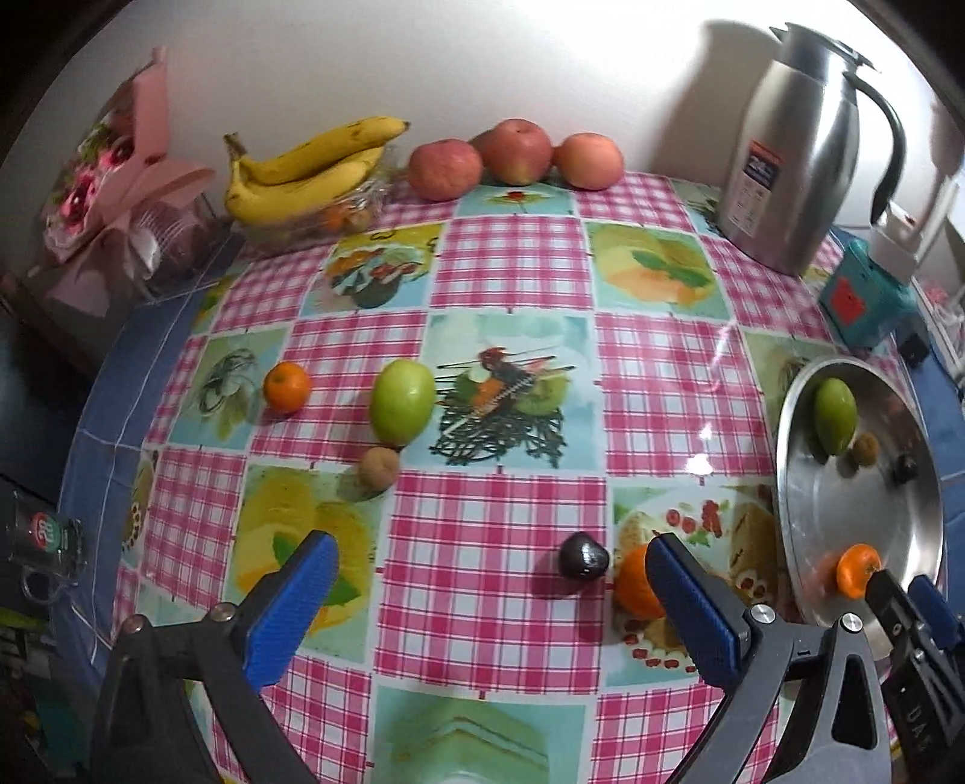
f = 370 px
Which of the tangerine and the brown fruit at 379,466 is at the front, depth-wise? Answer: tangerine
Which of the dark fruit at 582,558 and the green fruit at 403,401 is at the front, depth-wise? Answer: dark fruit
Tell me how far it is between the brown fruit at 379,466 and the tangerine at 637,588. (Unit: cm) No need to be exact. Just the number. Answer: 15
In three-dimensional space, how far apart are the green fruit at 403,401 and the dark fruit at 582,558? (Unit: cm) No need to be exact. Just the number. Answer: 12
